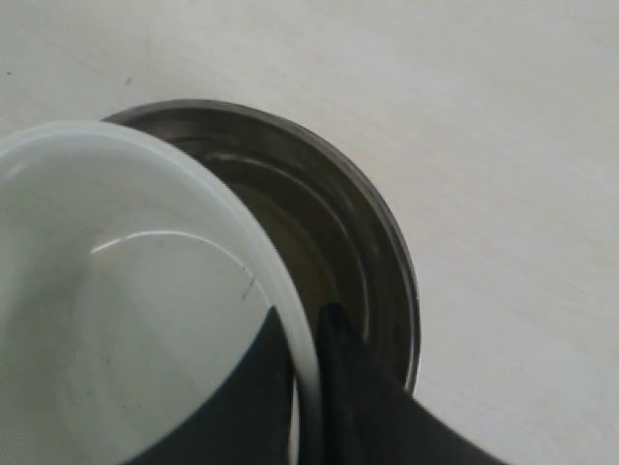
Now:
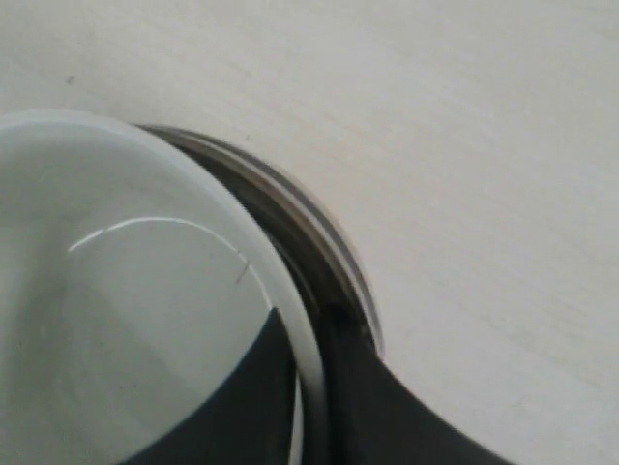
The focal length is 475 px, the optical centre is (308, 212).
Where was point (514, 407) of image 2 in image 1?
[517, 372]
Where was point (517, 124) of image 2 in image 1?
[522, 121]
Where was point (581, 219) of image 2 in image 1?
[578, 205]
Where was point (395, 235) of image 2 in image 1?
[412, 220]
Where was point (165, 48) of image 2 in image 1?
[212, 55]
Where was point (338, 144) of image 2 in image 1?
[363, 139]
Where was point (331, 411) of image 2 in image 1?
on the gripper
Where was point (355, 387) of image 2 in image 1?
on the gripper
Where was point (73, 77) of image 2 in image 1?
[131, 81]
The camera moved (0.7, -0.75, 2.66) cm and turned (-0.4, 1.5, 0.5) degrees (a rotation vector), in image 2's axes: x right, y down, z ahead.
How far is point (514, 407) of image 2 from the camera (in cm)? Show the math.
Match in image 1: (517, 372)
Lens distortion: small
With the camera's turn undone = (517, 372) rotated by (0.4, -1.5, -0.5) degrees = (503, 365)
Shift in y = 365 - 407 = -42 px
Pixels from centre = 365 - 212 = 153 px
Depth = (focal length * move down - pixels from centre * move ahead) / shift = (475 * (-0.75) - 153 * 2.66) / (-42) = (-356.25 - 406.98) / (-42) = -763.23 / (-42) = 18.2 cm
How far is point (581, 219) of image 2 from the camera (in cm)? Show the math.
Match in image 1: (578, 205)
Lens distortion: small
With the camera's turn undone = (578, 205) rotated by (0.4, -1.5, -0.5) degrees = (562, 200)
Shift in x = 562 - 581 = -19 px
Pixels from centre = 562 - 308 = 254 px
Depth = (focal length * move right - pixels from centre * move ahead) / shift = (475 * 0.7 - 254 * 2.66) / (-19) = (332.5 - 675.64) / (-19) = -343.14 / (-19) = 18.1 cm
